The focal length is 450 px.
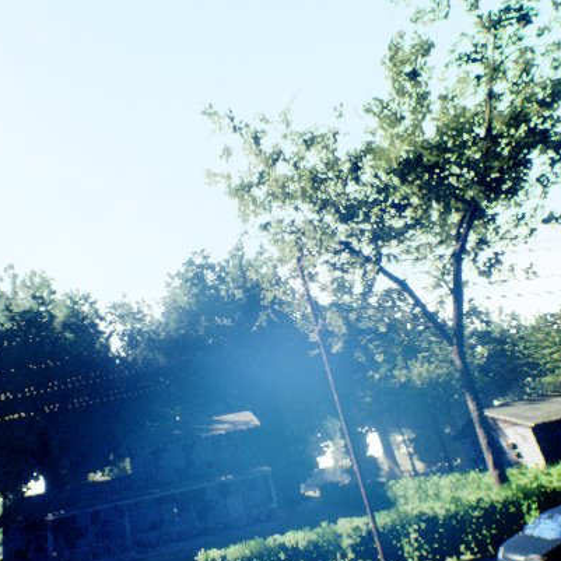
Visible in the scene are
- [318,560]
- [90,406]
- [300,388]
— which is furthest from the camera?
[300,388]

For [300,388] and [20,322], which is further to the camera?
[300,388]

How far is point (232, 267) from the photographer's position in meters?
71.5

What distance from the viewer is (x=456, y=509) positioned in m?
17.8

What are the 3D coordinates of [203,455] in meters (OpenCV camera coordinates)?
(-6.29, 14.29, 34.37)

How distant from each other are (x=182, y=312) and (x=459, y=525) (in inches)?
1947

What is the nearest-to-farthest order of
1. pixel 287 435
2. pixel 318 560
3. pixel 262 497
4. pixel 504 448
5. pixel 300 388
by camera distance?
pixel 318 560 → pixel 262 497 → pixel 504 448 → pixel 287 435 → pixel 300 388

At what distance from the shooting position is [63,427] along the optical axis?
1939 inches

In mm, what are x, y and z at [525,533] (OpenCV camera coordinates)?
(7582, 8051, 14344)

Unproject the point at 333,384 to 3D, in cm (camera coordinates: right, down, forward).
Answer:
(177, 373, 1567)

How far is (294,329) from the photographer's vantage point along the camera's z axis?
59325 millimetres

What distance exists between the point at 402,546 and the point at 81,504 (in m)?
22.8

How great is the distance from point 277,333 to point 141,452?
26408 mm

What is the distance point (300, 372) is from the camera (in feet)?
203

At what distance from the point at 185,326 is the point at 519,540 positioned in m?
51.4

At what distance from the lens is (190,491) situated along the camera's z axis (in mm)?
32975

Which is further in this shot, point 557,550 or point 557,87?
point 557,87

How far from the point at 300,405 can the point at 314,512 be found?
14376 millimetres

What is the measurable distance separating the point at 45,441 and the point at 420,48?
5117cm

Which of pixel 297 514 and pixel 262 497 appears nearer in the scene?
pixel 262 497

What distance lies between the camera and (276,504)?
95.5 feet

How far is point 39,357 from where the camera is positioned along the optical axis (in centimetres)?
4767

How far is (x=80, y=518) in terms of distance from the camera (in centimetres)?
3086
